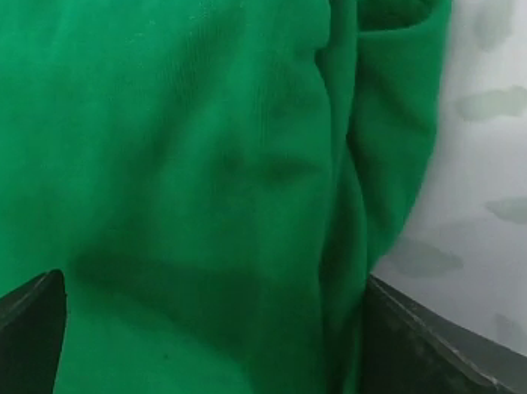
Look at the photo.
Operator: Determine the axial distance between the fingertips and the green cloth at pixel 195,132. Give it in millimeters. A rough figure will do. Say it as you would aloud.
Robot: seven millimetres
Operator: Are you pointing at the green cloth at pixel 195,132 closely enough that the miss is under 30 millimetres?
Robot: no
